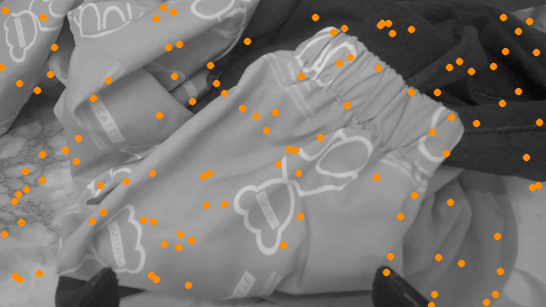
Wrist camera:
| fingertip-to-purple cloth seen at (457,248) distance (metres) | 0.116 |
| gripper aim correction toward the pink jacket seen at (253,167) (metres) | right: 0.007, up: 0.020 |
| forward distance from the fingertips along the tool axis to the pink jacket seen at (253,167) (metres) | 0.038 |
